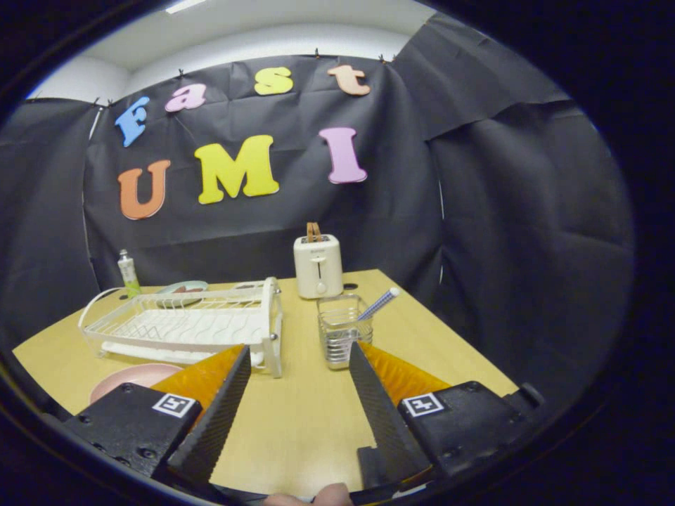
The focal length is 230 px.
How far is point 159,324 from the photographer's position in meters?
0.392

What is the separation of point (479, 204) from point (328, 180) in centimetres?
60.3

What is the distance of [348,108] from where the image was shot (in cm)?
83.0

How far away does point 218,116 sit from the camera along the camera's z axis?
0.720m

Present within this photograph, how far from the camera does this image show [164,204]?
74.0 cm

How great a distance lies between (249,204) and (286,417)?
824 mm

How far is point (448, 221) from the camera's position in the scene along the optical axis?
0.911 metres

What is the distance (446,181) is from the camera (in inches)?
33.78

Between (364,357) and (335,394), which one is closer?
(364,357)

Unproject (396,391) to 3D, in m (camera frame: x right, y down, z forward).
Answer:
(0.031, 0.072, 0.083)

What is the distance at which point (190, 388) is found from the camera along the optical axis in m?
0.068

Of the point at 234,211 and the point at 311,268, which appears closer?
the point at 311,268

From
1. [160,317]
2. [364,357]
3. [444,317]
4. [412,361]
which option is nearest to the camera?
[364,357]

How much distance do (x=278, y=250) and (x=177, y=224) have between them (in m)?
0.458

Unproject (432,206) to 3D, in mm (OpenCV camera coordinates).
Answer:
(431, -235, 939)

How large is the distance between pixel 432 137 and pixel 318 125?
51.1 cm

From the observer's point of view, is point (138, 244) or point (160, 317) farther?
point (138, 244)

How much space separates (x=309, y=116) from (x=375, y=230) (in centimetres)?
64.7

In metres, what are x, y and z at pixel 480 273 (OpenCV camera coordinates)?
(0.568, 0.086, 0.754)

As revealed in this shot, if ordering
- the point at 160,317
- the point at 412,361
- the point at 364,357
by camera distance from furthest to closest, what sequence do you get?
the point at 160,317
the point at 412,361
the point at 364,357

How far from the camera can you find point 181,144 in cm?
70.7

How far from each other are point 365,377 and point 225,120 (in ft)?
3.582

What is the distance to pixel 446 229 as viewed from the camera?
0.942 m
